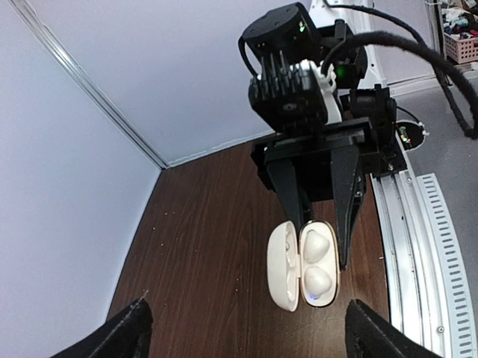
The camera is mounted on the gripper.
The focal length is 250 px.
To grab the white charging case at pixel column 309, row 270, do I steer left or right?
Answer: right
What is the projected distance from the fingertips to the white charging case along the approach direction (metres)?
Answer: 0.04
